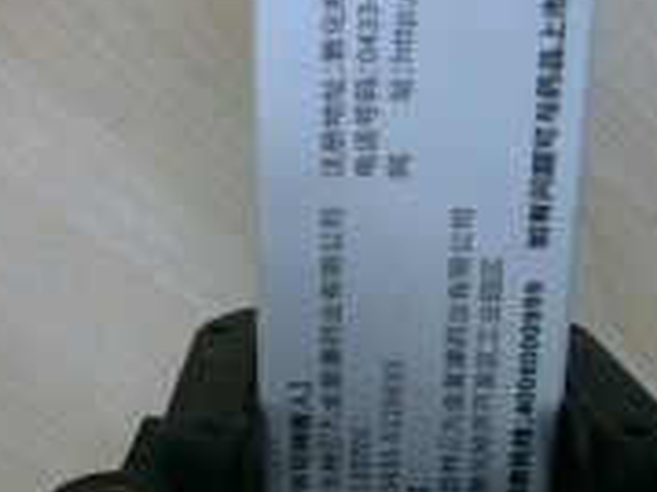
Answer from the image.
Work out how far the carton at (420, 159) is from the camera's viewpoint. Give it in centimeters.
roughly 7.7 centimeters
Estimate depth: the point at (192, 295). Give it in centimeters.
roughly 16.6 centimeters
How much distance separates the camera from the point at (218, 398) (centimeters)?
roughly 8.3 centimeters
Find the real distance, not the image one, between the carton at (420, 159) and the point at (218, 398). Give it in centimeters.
roughly 3.2 centimeters
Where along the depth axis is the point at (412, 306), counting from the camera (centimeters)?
roughly 8.0 centimeters
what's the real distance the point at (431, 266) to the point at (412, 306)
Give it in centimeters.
roughly 0.4 centimeters
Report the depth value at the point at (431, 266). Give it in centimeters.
roughly 7.9 centimeters
